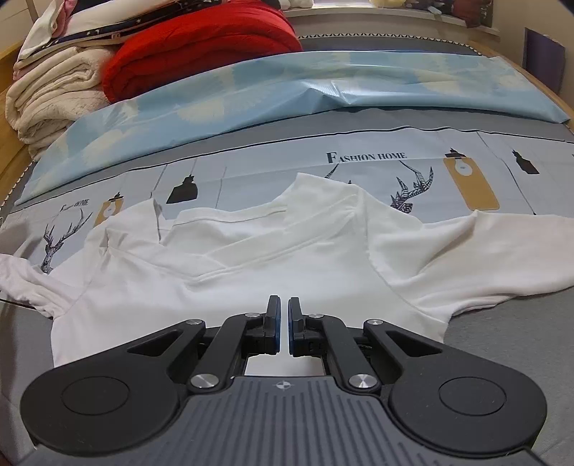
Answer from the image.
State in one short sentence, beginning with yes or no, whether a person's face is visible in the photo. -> No, there is no person's face in view.
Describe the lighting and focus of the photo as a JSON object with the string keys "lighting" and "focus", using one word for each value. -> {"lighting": "bright", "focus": "sharp"}
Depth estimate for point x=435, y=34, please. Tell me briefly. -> Maybe 0.787 meters.
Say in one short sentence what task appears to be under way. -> A garment seems to be being spread out or folded on a cloth-covered surface.
